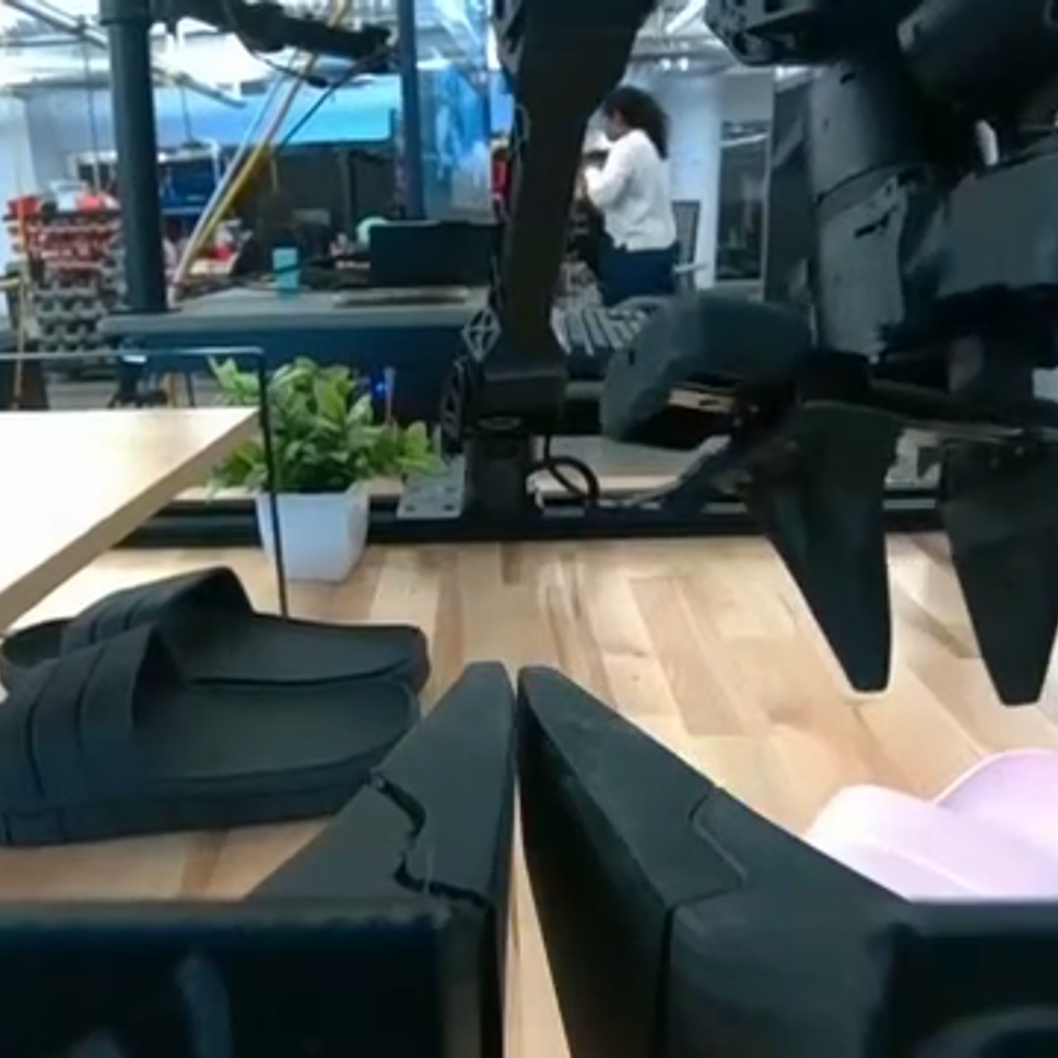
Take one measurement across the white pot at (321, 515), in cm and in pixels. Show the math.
True span ≈ 6.5 cm
Edges: (311, 496), (319, 581)
Span in pixels = √((319 - 311)² + (581 - 496)²) = 85 px
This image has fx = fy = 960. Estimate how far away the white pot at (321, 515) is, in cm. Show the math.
Distance = focal length × true span / span in pixels = 960 × 6.5 / 85 = 73.4 cm
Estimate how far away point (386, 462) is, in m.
0.719
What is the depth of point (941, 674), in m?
0.539
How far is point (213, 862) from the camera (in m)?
0.411
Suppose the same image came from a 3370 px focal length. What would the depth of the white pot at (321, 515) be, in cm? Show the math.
Distance = focal length × true span / span in pixels = 3370 × 6.5 / 85 = 257.7 cm
